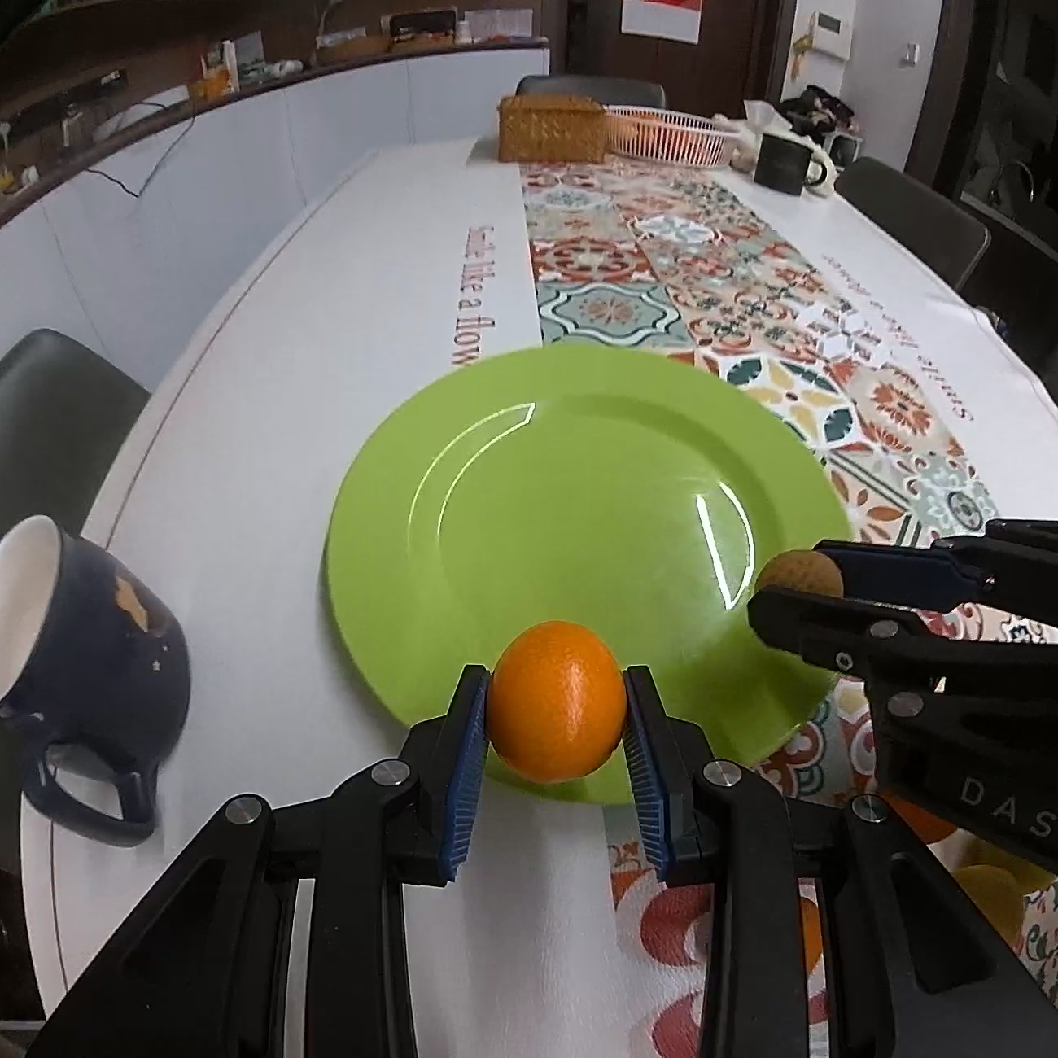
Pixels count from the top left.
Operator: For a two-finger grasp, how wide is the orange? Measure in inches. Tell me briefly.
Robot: About 1.2 inches, judging by the image.
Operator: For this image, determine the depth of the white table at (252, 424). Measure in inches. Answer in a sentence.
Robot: It's roughly 10.0 inches from the lens.
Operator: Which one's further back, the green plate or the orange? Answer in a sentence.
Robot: It would be the green plate.
